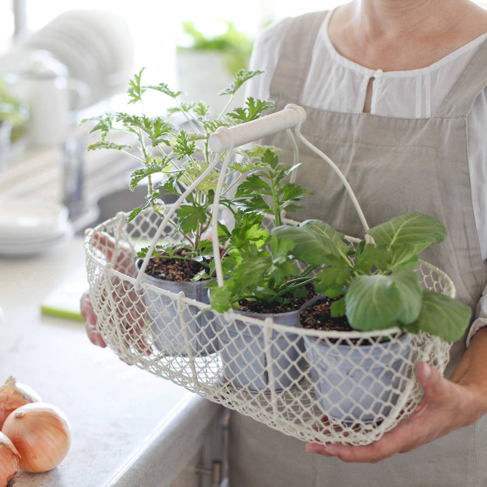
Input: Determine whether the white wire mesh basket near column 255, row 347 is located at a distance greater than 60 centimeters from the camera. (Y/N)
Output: Y
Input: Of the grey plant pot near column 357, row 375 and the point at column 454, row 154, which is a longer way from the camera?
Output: The point at column 454, row 154 is the farther one.
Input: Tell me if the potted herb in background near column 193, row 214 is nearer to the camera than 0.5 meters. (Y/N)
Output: N
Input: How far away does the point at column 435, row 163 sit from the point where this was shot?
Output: I'd say 108.0 centimeters.
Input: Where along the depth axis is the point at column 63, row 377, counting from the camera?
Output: I'd say 126.3 centimeters.
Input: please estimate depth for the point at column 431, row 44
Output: I'd estimate 111.7 centimeters.
